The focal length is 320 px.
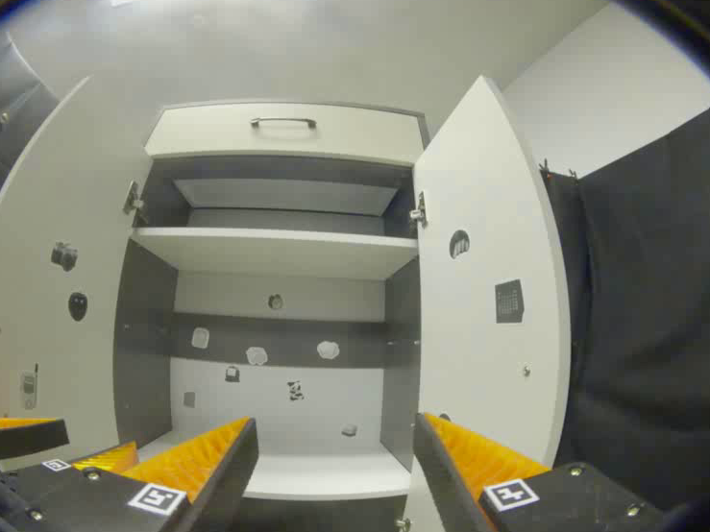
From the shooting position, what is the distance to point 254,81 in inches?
65.85

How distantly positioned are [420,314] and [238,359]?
1.393 feet

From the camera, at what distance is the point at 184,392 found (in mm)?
578

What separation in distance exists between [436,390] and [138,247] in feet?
1.771

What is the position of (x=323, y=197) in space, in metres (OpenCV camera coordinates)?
(-0.066, -0.169, 0.648)

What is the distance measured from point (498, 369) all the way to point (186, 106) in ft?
2.273

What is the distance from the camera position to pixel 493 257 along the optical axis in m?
0.274

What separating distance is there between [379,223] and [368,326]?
29.2 centimetres

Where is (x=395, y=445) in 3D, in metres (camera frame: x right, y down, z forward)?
(0.089, 0.406, 0.522)

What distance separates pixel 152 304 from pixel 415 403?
1.756 feet

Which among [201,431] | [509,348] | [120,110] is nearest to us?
[509,348]

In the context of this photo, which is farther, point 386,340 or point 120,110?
point 386,340

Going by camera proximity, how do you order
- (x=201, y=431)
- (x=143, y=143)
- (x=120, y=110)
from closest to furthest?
(x=120, y=110), (x=143, y=143), (x=201, y=431)

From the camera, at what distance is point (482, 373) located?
265 millimetres

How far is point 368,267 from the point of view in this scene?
1.994 feet

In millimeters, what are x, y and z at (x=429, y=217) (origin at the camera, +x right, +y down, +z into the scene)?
(110, -81, 437)

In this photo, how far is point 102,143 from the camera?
0.900ft

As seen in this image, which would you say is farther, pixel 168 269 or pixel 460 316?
pixel 168 269

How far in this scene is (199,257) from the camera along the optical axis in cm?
54.7

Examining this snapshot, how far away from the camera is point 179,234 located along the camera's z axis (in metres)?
0.419

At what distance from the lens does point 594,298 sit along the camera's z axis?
83.9 centimetres

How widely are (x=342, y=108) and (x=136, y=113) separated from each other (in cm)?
37.0
